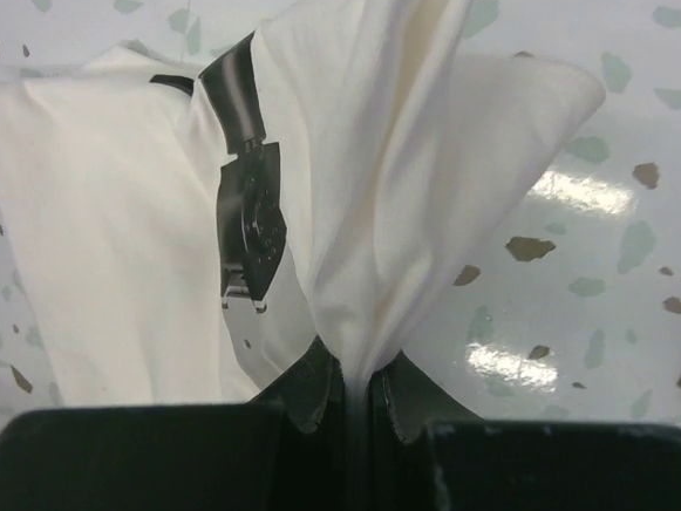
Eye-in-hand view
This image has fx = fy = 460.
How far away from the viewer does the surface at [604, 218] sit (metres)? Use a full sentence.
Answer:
The range from the camera to the surface at [604, 218] is 0.18 m.
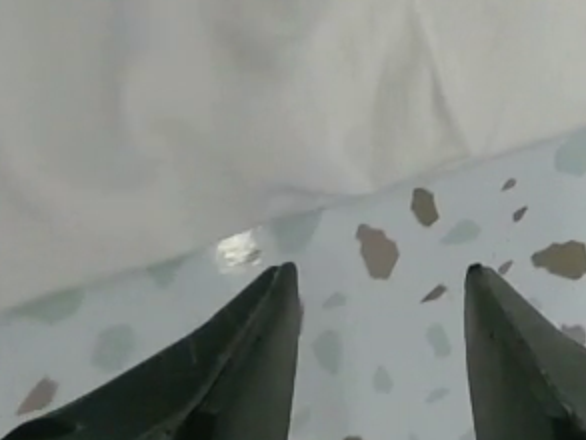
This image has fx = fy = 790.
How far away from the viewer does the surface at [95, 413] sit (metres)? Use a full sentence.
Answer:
The range from the camera to the surface at [95, 413] is 0.08 m.
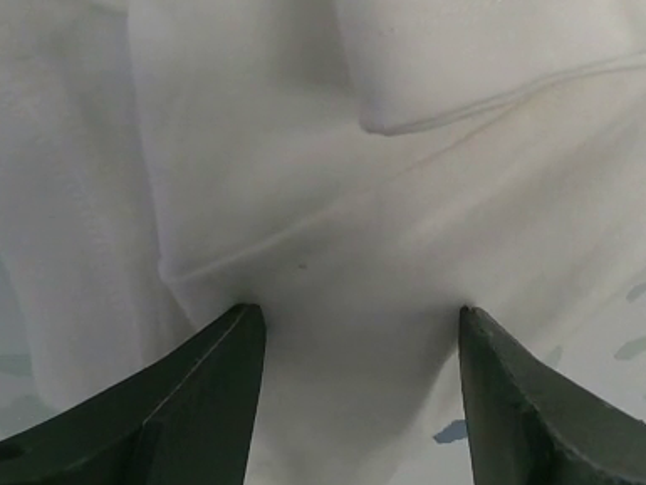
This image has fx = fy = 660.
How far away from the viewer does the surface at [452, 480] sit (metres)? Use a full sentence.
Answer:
The range from the camera to the surface at [452, 480] is 0.19 m.
